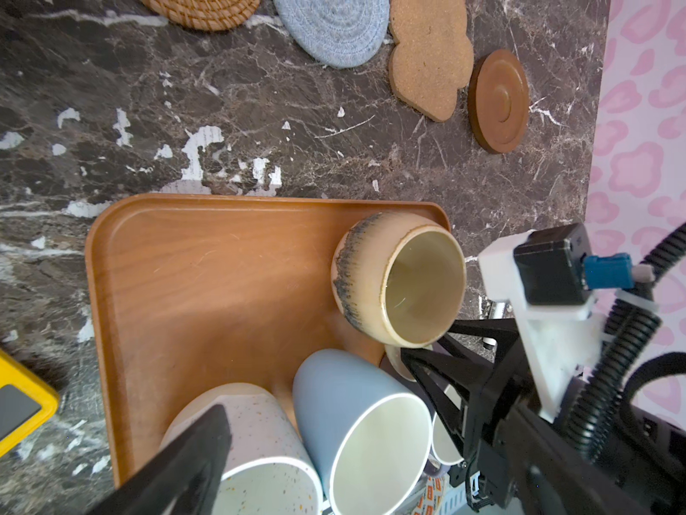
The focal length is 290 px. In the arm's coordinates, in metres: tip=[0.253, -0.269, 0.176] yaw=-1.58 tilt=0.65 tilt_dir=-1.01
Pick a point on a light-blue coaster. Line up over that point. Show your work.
Light-blue coaster: at (339, 29)
Spot straight below the gripper: (249, 301)
Error right in the image ≈ 0.080 m
Error up in the image ≈ 0.206 m
Image right, in the arm's axes = (cos(yaw), sin(yaw)) = (cos(-1.58), sin(-1.58)) = (-0.009, -1.000)
Image up, in the arm's axes = (-sin(yaw), cos(yaw)) = (1.000, -0.009)
Move = error right × image right + error up × image up = 0.080 × (-0.009, -1.000) + 0.206 × (1.000, -0.009) = (0.205, -0.082) m
Target = tip + move = (0.253, -0.269) + (0.205, -0.082) = (0.458, -0.351) m
Distance to move = √(0.205² + (-0.082)²) = 0.221 m
Lined up already (within 0.02 m)? 0.221 ≥ 0.02, so no
